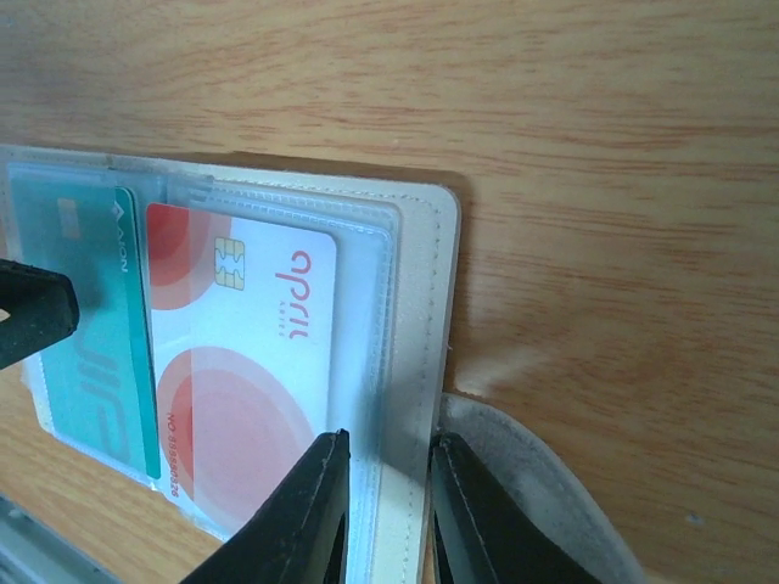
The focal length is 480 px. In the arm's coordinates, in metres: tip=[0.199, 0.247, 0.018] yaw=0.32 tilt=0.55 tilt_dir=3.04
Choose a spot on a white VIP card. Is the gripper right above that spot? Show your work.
White VIP card: at (241, 286)
Spot straight below the gripper: (402, 445)
Error right in the picture ≈ -0.040 m
Error up in the picture ≈ 0.030 m
Picture right, in the arm's axes = (cos(yaw), sin(yaw)) = (cos(0.32), sin(0.32)) = (0.949, 0.315)
Picture up, in the arm's axes = (-sin(yaw), cos(yaw)) = (-0.315, 0.949)
Move = error right × picture right + error up × picture up = -0.040 × (0.949, 0.315) + 0.030 × (-0.315, 0.949) = (-0.047, 0.016) m
New position = tip + move = (0.199, 0.247) + (-0.047, 0.016) = (0.152, 0.263) m
Length of the move = √((-0.047)² + 0.016²) = 0.050 m
Lined up (within 0.02 m)? 0.050 ≥ 0.02, so no
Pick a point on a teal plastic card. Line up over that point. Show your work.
Teal plastic card: at (77, 228)
Spot straight below the gripper: (402, 445)
Error right in the picture ≈ -0.101 m
Error up in the picture ≈ 0.041 m
Picture right, in the arm's axes = (cos(yaw), sin(yaw)) = (cos(0.32), sin(0.32)) = (0.949, 0.315)
Picture up, in the arm's axes = (-sin(yaw), cos(yaw)) = (-0.315, 0.949)
Move = error right × picture right + error up × picture up = -0.101 × (0.949, 0.315) + 0.041 × (-0.315, 0.949) = (-0.109, 0.007) m
New position = tip + move = (0.199, 0.247) + (-0.109, 0.007) = (0.090, 0.254) m
Length of the move = √((-0.109)² + 0.007²) = 0.109 m
Lined up before moving (within 0.02 m)? 0.109 ≥ 0.02, so no
